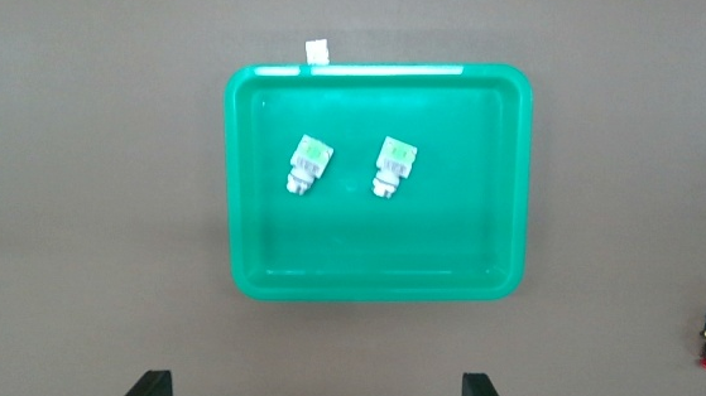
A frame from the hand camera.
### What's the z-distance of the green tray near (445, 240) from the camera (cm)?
58.6 cm

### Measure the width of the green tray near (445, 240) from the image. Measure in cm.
33.1 cm

